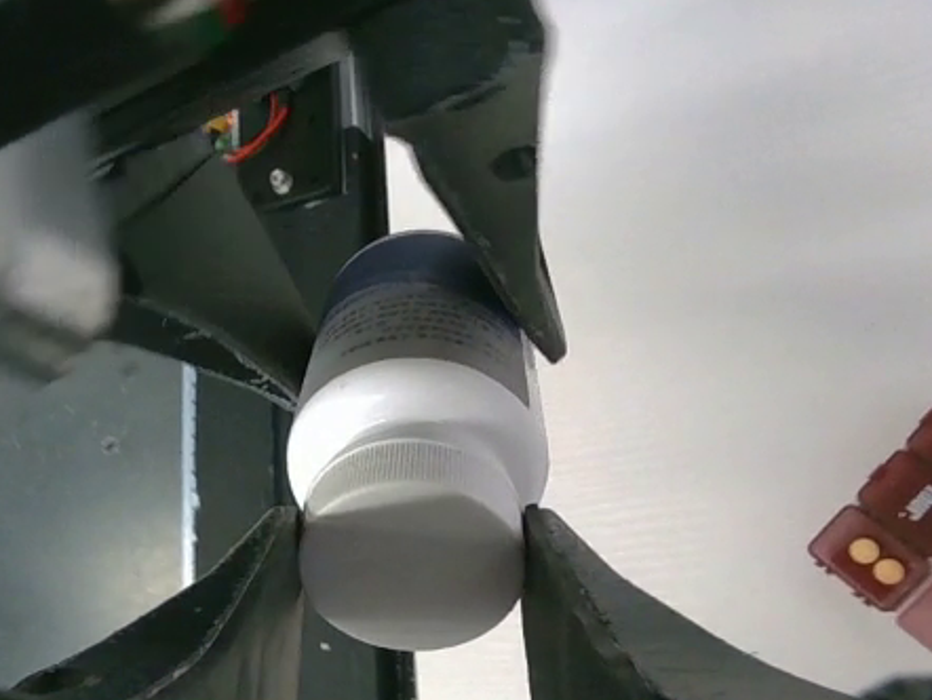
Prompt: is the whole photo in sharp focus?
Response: no, it's a bit soft overall and the parts at the upper left are quite blurry.

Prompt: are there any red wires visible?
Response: yes, near the upper left

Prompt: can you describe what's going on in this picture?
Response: dark robotic gripper parts surround a white bottle with a ridged cap and a dark printed label. below is a pale surface, with a reddish compartment case holding two round yellowish tablets at the right edge. some dark hardware with red wires shows at the upper left.

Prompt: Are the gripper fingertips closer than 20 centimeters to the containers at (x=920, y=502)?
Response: nope

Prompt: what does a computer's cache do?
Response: it keeps recently or often used data close at hand so it can be accessed faster.

